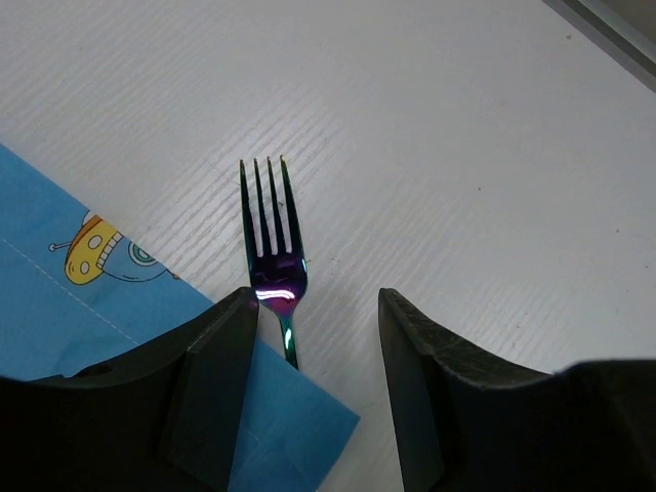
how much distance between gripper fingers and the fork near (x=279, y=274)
23 millimetres.
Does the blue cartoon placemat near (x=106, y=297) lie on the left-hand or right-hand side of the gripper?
Left.
